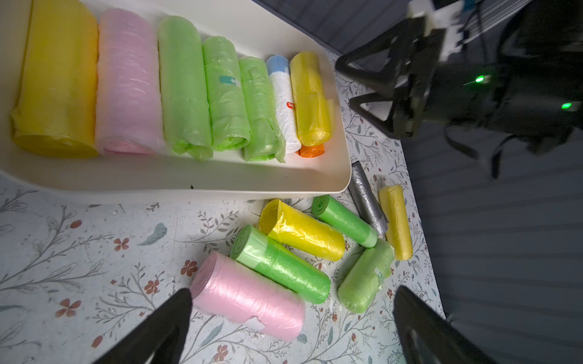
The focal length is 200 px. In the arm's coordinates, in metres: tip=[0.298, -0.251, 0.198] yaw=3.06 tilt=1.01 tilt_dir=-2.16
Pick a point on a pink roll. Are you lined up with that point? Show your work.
Pink roll: at (231, 291)
Where the gripper would land if it went straight down: (203, 281)
Offset right in the image ≈ 0.029 m
Offset up in the image ≈ -0.010 m
Image right, in the arm's axes = (cos(yaw), sin(yaw)) = (cos(3.06), sin(3.06)) = (-0.997, 0.082)
Image up, in the arm's axes = (-sin(yaw), cos(yaw)) = (-0.082, -0.997)
Move = offset right × image right + offset up × image up = 0.029 × (-0.997, 0.082) + (-0.010) × (-0.082, -0.997) = (-0.028, 0.012) m
Goal = tip + move = (0.298, -0.251) + (-0.028, 0.012) = (0.270, -0.239) m
Distance to move = √((-0.028)² + 0.012²) = 0.030 m
Lined up (within 0.02 m)? 0.030 ≥ 0.02, so no
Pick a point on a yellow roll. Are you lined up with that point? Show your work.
Yellow roll: at (284, 223)
Where the gripper would land if it went straight down: (203, 281)
Offset right in the image ≈ 0.090 m
Offset up in the image ≈ 0.062 m
Image right, in the arm's axes = (cos(yaw), sin(yaw)) = (cos(3.06), sin(3.06)) = (-0.997, 0.082)
Image up, in the arm's axes = (-sin(yaw), cos(yaw)) = (-0.082, -0.997)
Move = offset right × image right + offset up × image up = 0.090 × (-0.997, 0.082) + 0.062 × (-0.082, -0.997) = (-0.095, -0.054) m
Goal = tip + move = (0.298, -0.251) + (-0.095, -0.054) = (0.203, -0.305) m
Distance to move = √((-0.095)² + (-0.054)²) = 0.109 m
Lined up (within 0.02 m)? 0.109 ≥ 0.02, so no
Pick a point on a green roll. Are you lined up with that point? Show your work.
Green roll: at (256, 251)
Where the gripper would land if it went straight down: (203, 281)
Offset right in the image ≈ 0.057 m
Offset up in the image ≈ 0.028 m
Image right, in the arm's axes = (cos(yaw), sin(yaw)) = (cos(3.06), sin(3.06)) = (-0.997, 0.082)
Image up, in the arm's axes = (-sin(yaw), cos(yaw)) = (-0.082, -0.997)
Move = offset right × image right + offset up × image up = 0.057 × (-0.997, 0.082) + 0.028 × (-0.082, -0.997) = (-0.059, -0.023) m
Goal = tip + move = (0.298, -0.251) + (-0.059, -0.023) = (0.239, -0.274) m
Distance to move = √((-0.059)² + (-0.023)²) = 0.063 m
Lined up (within 0.02 m)? 0.063 ≥ 0.02, so no
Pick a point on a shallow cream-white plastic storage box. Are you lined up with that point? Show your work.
Shallow cream-white plastic storage box: at (102, 180)
Where the gripper would land if it went straight down: (203, 281)
Offset right in the image ≈ -0.097 m
Offset up in the image ≈ 0.085 m
Image right, in the arm's axes = (cos(yaw), sin(yaw)) = (cos(3.06), sin(3.06)) = (-0.997, 0.082)
Image up, in the arm's axes = (-sin(yaw), cos(yaw)) = (-0.082, -0.997)
Move = offset right × image right + offset up × image up = -0.097 × (-0.997, 0.082) + 0.085 × (-0.082, -0.997) = (0.090, -0.093) m
Goal = tip + move = (0.298, -0.251) + (0.090, -0.093) = (0.388, -0.344) m
Distance to move = √(0.090² + (-0.093)²) = 0.129 m
Lined up (within 0.02 m)? 0.129 ≥ 0.02, so no
